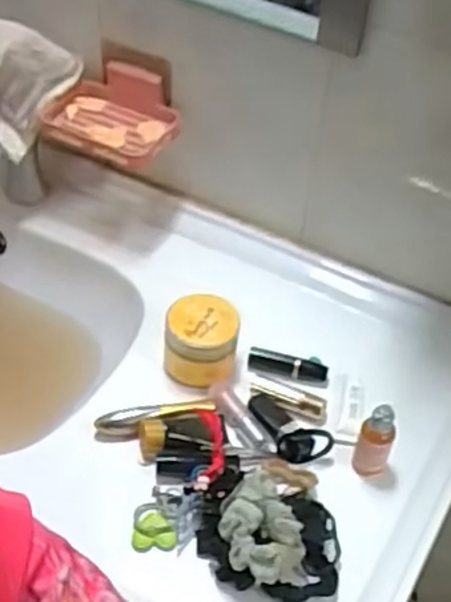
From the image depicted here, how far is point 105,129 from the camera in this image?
847 mm

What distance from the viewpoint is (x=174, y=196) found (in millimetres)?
920

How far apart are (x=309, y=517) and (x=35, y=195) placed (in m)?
0.514

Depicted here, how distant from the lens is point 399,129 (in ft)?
2.748

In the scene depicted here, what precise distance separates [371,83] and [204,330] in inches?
10.46

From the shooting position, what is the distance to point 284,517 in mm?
609

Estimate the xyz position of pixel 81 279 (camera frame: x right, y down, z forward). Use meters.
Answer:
(-0.160, -0.022, 0.901)

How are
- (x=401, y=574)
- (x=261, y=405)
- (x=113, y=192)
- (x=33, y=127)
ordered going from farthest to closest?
(x=113, y=192) > (x=33, y=127) > (x=261, y=405) > (x=401, y=574)

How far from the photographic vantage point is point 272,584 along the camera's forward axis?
0.595 m

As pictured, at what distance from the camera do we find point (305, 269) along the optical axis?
0.856 metres

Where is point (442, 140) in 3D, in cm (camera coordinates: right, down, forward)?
(21.7, -15.7, 84.9)

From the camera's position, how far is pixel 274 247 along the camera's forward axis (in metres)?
0.868

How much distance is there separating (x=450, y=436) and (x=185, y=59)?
42.5 centimetres

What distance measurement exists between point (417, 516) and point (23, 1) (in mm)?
627

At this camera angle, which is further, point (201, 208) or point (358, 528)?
point (201, 208)

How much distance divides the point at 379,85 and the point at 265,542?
421mm

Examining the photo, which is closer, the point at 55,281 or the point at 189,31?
the point at 189,31

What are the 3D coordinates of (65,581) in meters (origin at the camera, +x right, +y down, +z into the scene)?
(-0.052, 0.090, 0.247)

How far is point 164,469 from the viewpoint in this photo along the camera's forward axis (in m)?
0.681

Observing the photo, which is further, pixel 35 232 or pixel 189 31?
pixel 35 232

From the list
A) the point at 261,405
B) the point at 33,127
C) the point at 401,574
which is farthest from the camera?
the point at 33,127

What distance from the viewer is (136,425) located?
70.6cm

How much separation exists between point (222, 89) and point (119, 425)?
1.137ft
